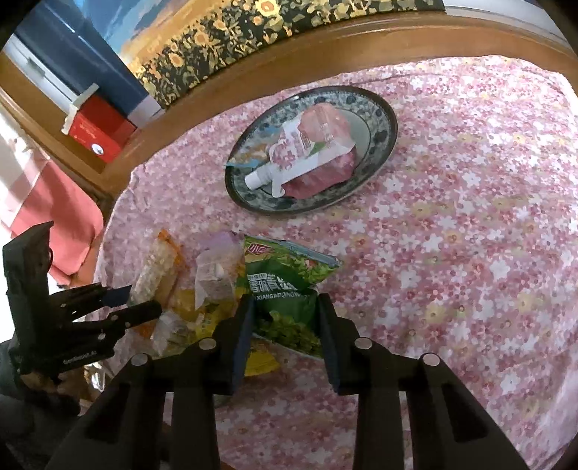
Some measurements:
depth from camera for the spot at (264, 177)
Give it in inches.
around 7.8 in
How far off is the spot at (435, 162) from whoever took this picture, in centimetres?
around 14.2 cm
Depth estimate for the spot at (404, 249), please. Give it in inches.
around 5.1 in
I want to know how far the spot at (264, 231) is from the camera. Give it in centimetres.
around 18.7 cm
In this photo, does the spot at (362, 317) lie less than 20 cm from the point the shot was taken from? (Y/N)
Y
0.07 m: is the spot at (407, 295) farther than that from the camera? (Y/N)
Y
